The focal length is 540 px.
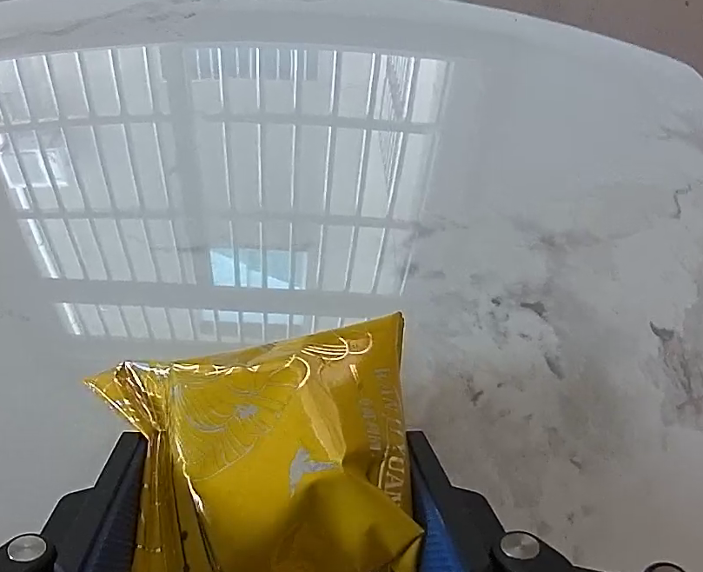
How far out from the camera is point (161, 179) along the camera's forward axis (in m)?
0.21

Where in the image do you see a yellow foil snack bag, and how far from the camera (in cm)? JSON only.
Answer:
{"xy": [275, 482], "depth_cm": 8.7}

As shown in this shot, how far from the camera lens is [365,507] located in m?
0.09

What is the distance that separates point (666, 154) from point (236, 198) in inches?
10.26

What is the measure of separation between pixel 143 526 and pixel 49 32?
394mm

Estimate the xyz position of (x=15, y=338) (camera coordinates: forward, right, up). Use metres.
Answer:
(0.149, -0.109, -0.017)

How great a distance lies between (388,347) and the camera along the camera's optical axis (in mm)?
114

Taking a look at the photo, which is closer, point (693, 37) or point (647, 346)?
point (647, 346)

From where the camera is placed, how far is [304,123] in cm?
25.0

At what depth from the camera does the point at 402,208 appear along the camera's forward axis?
21.3 centimetres

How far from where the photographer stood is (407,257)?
19.3 centimetres

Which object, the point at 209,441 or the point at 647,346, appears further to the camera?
the point at 647,346

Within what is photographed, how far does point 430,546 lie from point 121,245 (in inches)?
5.97

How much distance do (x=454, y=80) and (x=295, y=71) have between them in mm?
95

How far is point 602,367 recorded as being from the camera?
0.556ft

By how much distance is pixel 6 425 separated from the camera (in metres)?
0.13

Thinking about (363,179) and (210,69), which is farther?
(210,69)

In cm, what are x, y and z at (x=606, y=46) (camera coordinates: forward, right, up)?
(40.6, 23.5, 21.2)
